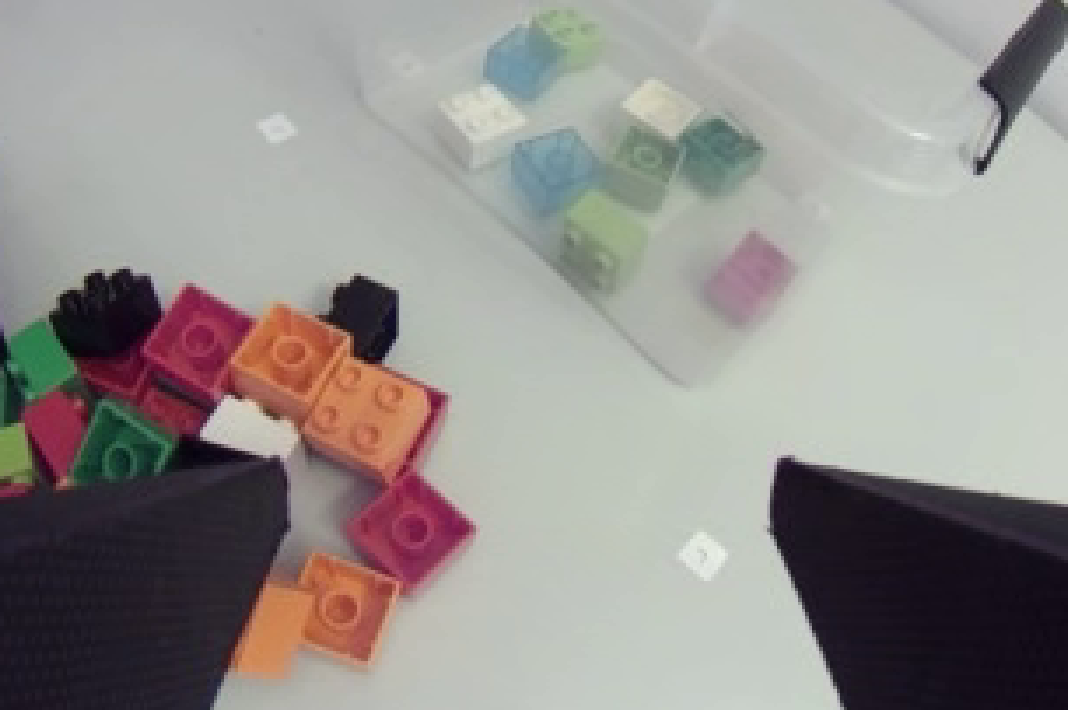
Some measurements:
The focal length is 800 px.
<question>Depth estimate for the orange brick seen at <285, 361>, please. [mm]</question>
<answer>268 mm</answer>
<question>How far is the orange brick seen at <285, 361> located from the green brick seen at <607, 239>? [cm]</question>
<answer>12.9 cm</answer>
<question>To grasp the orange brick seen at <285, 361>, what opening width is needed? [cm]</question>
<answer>3.2 cm</answer>
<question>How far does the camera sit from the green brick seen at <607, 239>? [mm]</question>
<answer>305 mm</answer>
